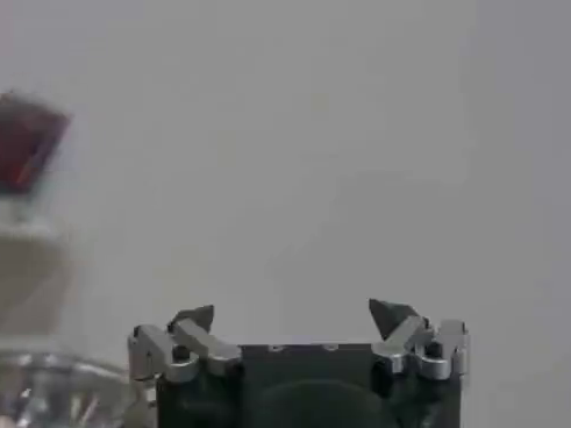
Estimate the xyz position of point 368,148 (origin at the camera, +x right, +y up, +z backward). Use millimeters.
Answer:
(125, 100, -582)

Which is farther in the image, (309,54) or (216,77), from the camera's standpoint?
(216,77)

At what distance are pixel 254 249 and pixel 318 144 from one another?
203mm

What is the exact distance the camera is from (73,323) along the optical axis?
80.4cm

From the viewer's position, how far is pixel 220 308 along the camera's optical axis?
63.8 centimetres

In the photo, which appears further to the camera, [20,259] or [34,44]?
[34,44]

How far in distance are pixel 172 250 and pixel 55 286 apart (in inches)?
14.49

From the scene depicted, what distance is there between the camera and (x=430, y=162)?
0.53 m

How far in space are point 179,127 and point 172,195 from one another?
155mm

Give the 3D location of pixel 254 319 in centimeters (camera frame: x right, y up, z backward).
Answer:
(-5.0, -16.7, -60.1)

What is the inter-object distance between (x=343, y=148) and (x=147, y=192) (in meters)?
0.44

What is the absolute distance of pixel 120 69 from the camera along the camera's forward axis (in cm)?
96.7

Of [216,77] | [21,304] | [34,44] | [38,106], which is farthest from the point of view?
[34,44]

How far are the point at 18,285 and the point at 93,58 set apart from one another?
638 mm

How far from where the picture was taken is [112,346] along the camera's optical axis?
733 millimetres

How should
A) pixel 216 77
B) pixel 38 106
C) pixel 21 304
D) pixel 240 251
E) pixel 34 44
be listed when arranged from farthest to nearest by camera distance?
pixel 34 44
pixel 38 106
pixel 21 304
pixel 216 77
pixel 240 251

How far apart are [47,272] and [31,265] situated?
0.243 ft

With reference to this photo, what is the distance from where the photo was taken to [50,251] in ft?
2.99

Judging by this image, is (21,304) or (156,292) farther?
(21,304)

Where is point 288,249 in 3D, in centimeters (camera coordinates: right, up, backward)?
(0.5, -5.6, -60.4)

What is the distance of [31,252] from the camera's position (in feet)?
3.10

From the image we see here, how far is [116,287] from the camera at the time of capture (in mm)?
770

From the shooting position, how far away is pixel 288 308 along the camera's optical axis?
577 millimetres
